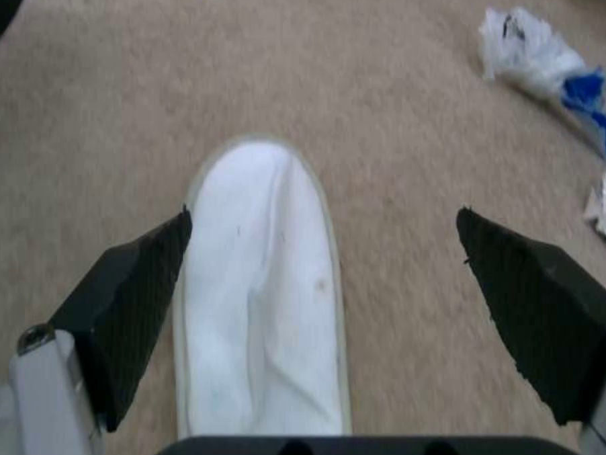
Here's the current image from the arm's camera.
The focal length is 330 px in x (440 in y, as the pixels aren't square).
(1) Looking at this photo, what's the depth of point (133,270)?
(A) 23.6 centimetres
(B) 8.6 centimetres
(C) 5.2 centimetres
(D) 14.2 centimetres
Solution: B
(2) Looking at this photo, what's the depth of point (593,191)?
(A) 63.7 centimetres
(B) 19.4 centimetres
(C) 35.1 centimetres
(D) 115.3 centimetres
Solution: C
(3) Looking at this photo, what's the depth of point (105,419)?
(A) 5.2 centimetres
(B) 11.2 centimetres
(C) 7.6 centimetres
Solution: C
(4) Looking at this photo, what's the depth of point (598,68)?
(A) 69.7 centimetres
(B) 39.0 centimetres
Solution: B
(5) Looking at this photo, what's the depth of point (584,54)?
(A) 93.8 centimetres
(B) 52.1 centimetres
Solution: B
